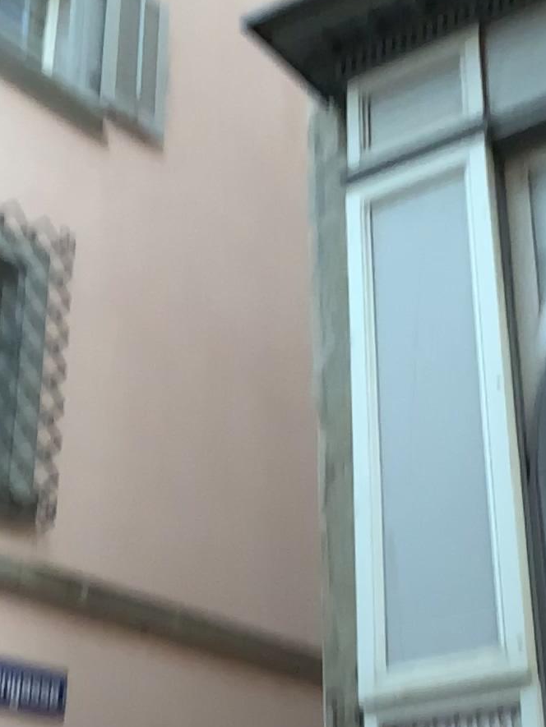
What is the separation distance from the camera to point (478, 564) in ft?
11.4

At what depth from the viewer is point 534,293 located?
3.80 m

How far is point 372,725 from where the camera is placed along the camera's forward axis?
11.5 ft

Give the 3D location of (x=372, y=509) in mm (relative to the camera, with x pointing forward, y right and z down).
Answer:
(3749, 285, 416)

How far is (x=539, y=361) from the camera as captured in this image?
369cm

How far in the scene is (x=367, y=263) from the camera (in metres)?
4.14

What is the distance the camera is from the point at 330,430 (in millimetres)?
4107

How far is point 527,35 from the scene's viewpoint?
4.13m

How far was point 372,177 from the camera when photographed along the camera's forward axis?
428 centimetres

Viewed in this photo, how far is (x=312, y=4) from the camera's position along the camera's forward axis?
175 inches
